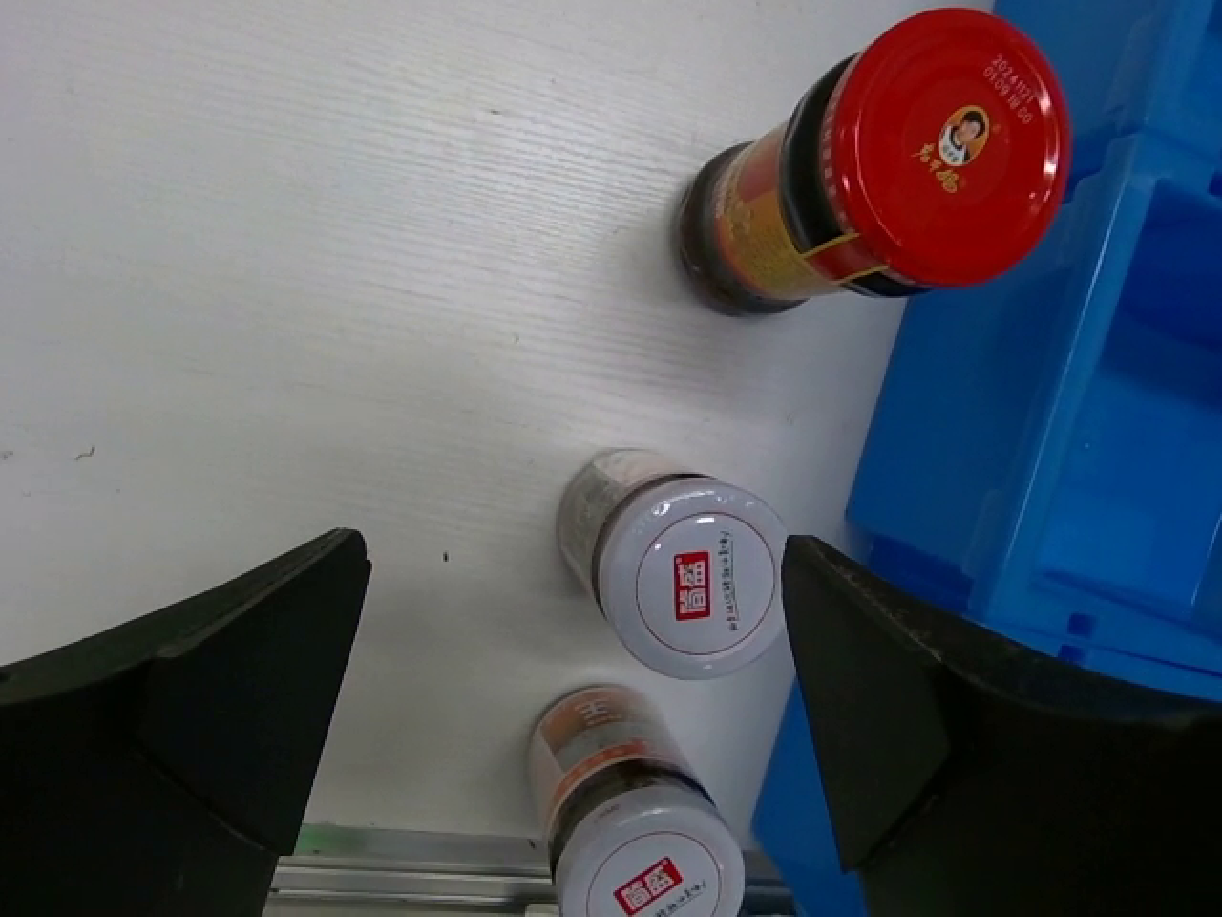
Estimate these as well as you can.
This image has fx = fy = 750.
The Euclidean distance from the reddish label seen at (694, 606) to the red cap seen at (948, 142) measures 5.5 inches.
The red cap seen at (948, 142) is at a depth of 7.1 inches.
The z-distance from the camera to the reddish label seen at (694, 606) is 8.8 inches.
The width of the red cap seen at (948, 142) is 2.5 inches.
